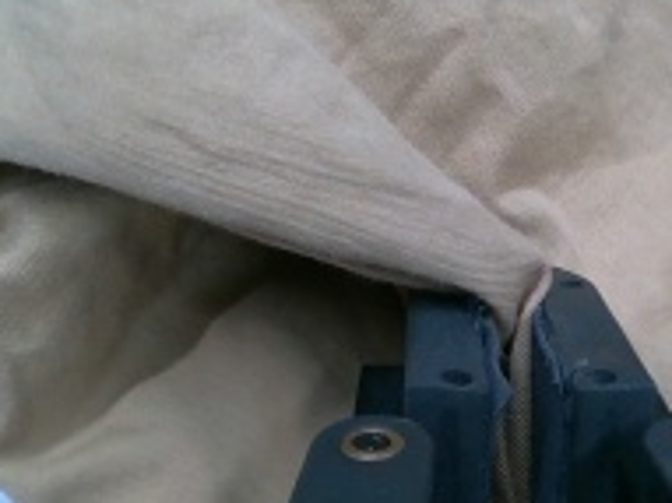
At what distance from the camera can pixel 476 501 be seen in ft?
0.266

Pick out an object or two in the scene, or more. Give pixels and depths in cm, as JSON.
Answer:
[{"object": "tan cloth", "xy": [399, 89], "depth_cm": 15.1}]

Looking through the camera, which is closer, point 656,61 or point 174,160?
point 174,160

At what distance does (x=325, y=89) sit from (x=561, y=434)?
5.6cm

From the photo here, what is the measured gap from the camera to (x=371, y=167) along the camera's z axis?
102 millimetres

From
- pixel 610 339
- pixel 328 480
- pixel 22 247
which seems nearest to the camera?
pixel 328 480

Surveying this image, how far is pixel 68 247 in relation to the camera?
113 mm

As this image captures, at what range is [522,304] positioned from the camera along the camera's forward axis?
104mm

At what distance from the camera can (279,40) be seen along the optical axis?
109mm

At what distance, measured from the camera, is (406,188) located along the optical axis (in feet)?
0.335

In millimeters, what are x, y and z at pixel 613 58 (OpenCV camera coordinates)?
(65, -45, 176)

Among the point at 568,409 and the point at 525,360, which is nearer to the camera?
the point at 568,409

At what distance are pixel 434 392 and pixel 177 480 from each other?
45 millimetres

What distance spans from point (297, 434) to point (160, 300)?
0.101 ft

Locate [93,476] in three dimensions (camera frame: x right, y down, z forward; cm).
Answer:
(-3.3, 3.1, 10.7)

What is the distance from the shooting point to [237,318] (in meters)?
0.135

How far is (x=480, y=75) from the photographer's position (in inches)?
6.24

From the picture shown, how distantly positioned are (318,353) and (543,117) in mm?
73
